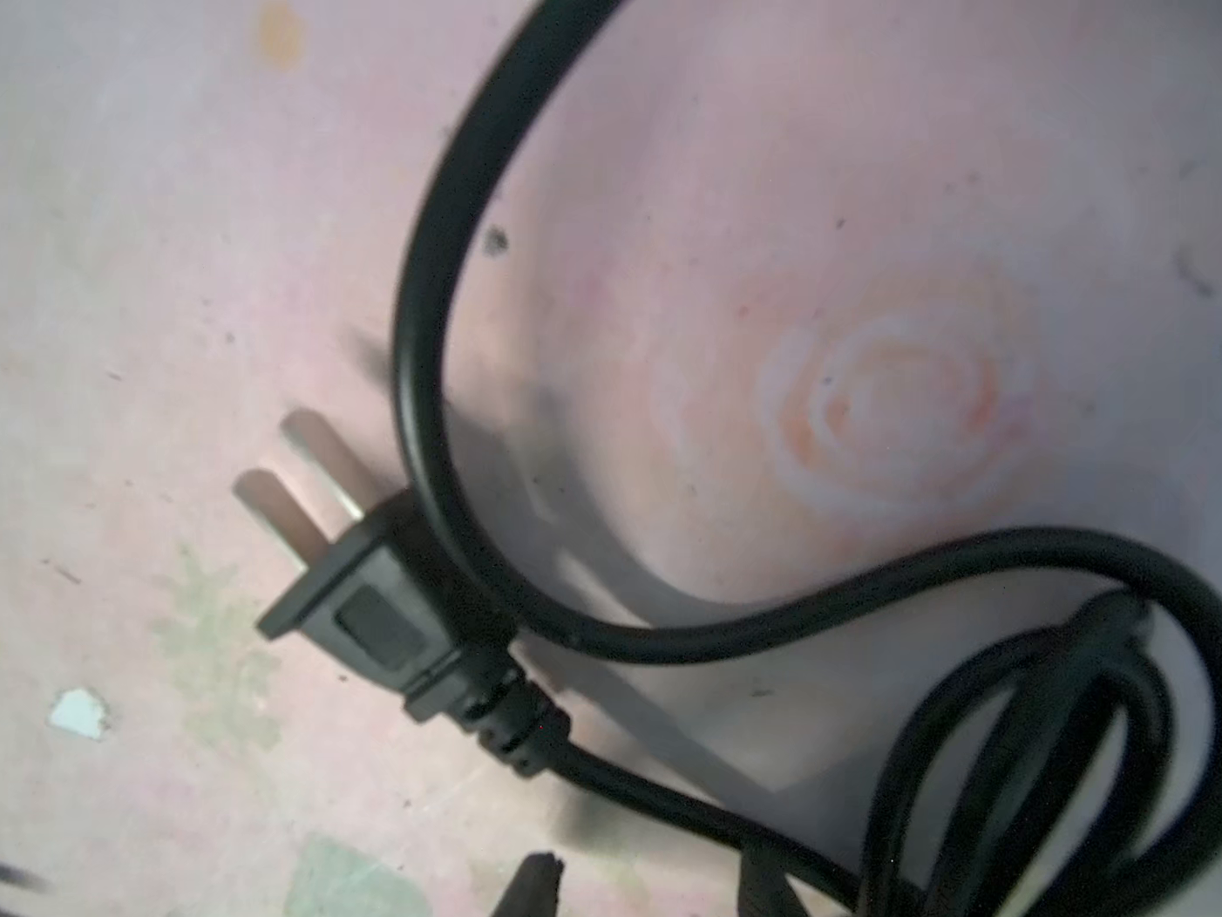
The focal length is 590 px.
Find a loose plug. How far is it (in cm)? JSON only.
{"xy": [373, 616], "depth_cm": 7.3}
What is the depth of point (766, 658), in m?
0.091
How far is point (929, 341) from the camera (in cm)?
7.6
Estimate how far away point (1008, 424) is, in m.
0.078
